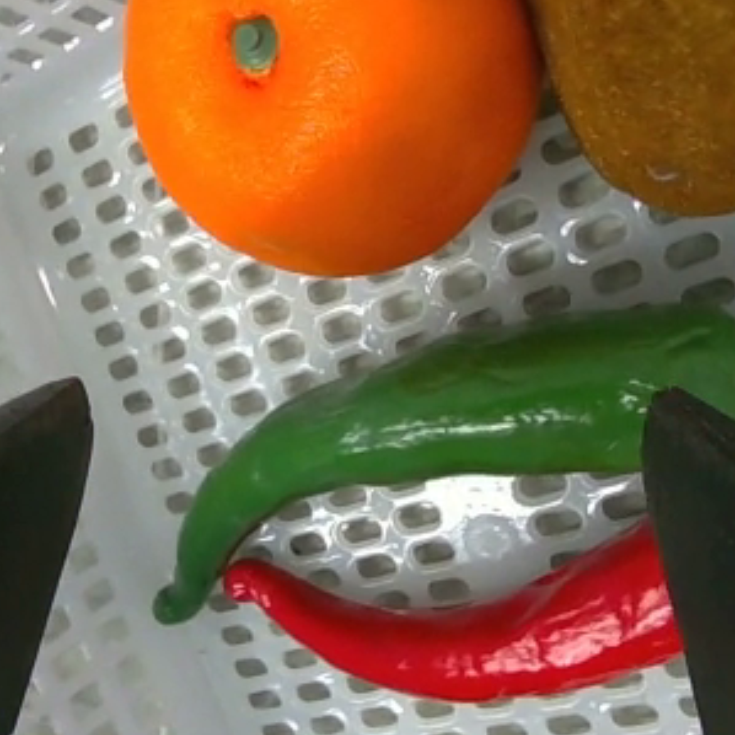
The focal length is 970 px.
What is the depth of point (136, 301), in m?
0.245
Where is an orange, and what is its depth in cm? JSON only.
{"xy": [333, 62], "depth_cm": 15.0}
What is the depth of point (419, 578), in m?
0.229
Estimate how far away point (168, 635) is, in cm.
25.3
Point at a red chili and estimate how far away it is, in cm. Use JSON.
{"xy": [596, 620], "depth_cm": 18.5}
